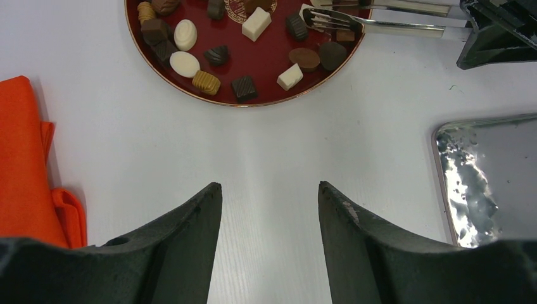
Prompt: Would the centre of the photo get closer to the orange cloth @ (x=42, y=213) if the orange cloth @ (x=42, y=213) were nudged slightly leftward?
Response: no

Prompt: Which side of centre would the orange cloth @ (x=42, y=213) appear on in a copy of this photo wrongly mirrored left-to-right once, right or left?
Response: right

